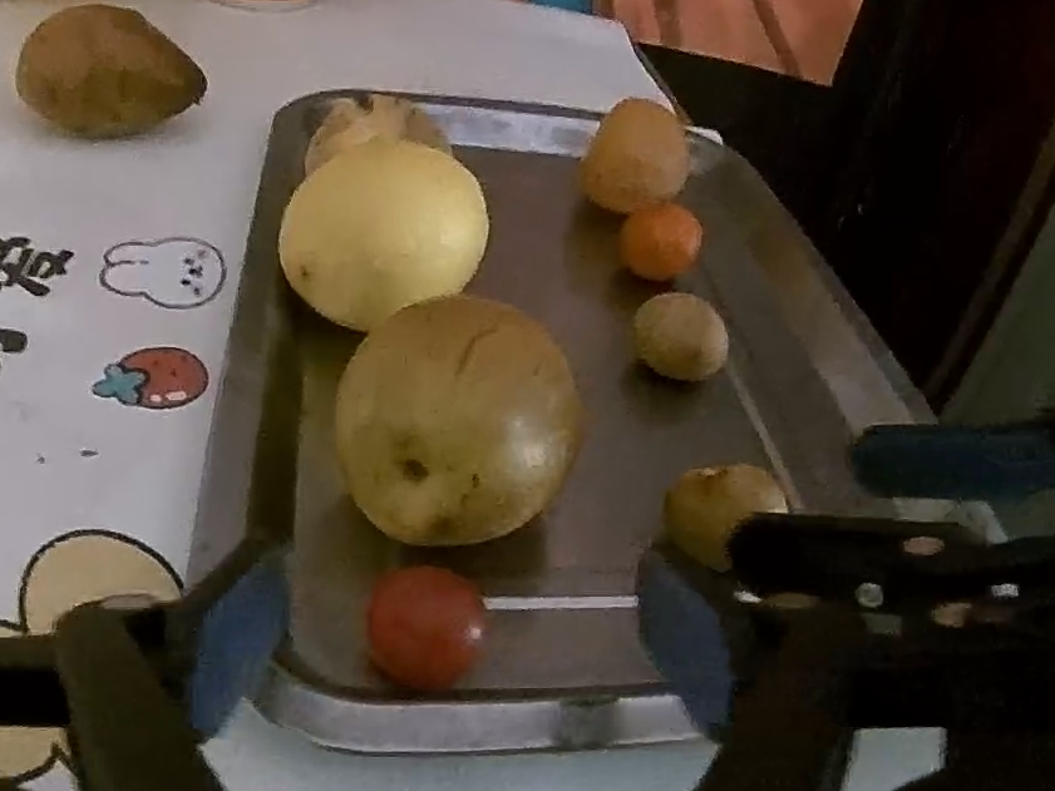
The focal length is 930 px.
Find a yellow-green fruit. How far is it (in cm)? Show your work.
Location: (385, 231)
Edges: (283, 271), (479, 187)
Size in pixels = sqrt((479 - 283)**2 + (271 - 187)**2) = 213 px
Actual size ~ 6.1 cm
Distance from the camera = focal length * actual size / size in pixels = 930 * 6.1 / 213 = 26.6 cm
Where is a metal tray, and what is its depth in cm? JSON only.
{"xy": [566, 678], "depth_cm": 18.3}
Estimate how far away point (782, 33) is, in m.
0.91
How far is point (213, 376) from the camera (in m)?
0.25
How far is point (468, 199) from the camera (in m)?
0.27
